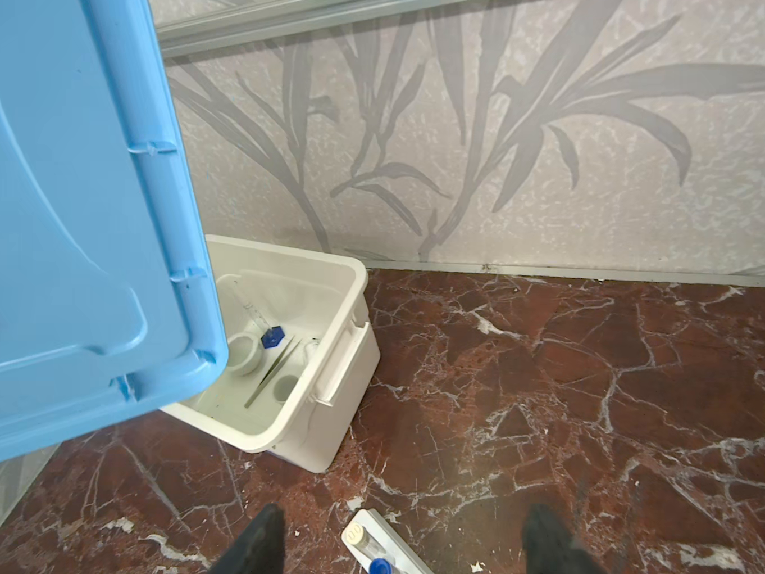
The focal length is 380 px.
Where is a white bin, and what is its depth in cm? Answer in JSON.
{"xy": [303, 288], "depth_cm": 57.3}
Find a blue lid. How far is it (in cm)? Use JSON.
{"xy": [48, 322], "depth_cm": 21.1}
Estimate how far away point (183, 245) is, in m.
0.222
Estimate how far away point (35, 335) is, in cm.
21.1
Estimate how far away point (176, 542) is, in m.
0.500
